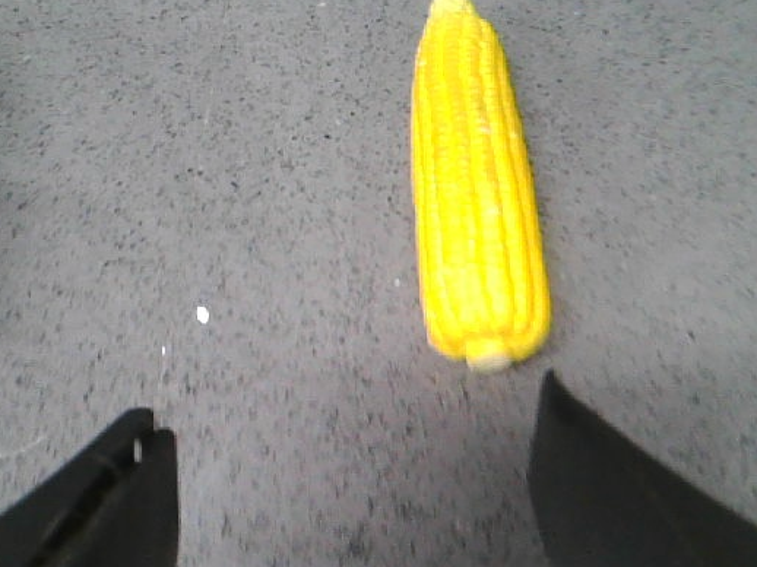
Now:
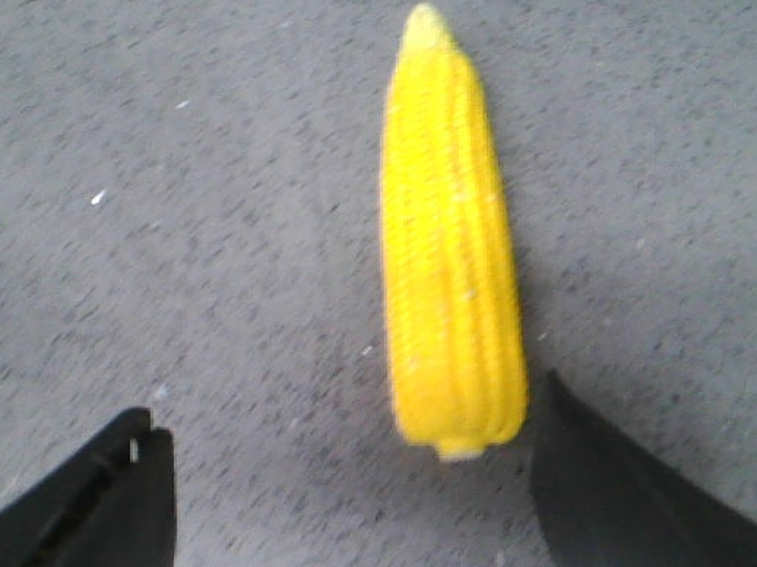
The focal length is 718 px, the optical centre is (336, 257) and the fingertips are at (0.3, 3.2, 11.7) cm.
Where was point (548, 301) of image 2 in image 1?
[568, 245]
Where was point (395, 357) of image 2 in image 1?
[425, 272]
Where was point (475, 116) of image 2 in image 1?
[498, 67]
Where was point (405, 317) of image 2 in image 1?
[435, 235]
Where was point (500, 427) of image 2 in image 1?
[527, 330]
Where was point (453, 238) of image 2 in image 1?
[480, 163]
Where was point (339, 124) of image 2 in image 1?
[370, 89]
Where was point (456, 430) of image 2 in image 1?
[484, 332]
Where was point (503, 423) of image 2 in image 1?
[529, 326]
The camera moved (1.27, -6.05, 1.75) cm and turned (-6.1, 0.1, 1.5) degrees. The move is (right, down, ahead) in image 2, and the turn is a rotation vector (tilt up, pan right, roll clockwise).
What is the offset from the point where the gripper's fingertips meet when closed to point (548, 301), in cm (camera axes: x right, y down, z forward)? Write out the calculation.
In image 1: (568, 245)
Lens distortion: small
Corrected for the turn = (568, 245) rotated by (6.1, -0.1, -1.5) degrees = (567, 162)
Parallax in y = 162 - 301 = -139 px
Pixels from centre = 162 - 257 = -95 px
Depth = (focal length × move down - pixels from centre × move ahead) / parallax = (718 × (-6.05) - (-95) × 1.75) / (-139) = (-4343.9 - (-166.25)) / (-139) = -4177.65 / (-139) = 30.1 cm
Right of the camera = (x - centre x) × depth / focal length = (548 - 336) × 30.1 / 718 = 8.9 cm
Down from the camera = (y - centre y) × depth / focal length = (301 - 257) × 30.1 / 718 = 1.8 cm
From the fingertips = (right, down, depth) - fingertips = (8.9, 1.8, 30.1) - (0.3, 3.2, 11.7) = (8.6, -1.4, 18.4) cm
Is that point where the fingertips would close? no
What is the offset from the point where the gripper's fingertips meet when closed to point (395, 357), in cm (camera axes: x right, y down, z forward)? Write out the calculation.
In image 1: (425, 272)
Lens distortion: small
Corrected for the turn = (425, 272) rotated by (6.1, -0.1, -1.5) degrees = (423, 193)
Parallax in y = 193 - 357 = -164 px
Pixels from centre = 193 - 257 = -64 px
Depth = (focal length × move down - pixels from centre × move ahead) / parallax = (718 × (-6.05) - (-64) × 1.75) / (-164) = (-4343.9 - (-112)) / (-164) = -4231.9 / (-164) = 25.8 cm
Right of the camera = (x - centre x) × depth / focal length = (395 - 336) × 25.8 / 718 = 2.1 cm
Down from the camera = (y - centre y) × depth / focal length = (357 - 257) × 25.8 / 718 = 3.6 cm
From the fingertips = (right, down, depth) - fingertips = (2.1, 3.6, 25.8) - (0.3, 3.2, 11.7) = (1.8, 0.4, 14.1) cm
Is that point where the fingertips would close? no
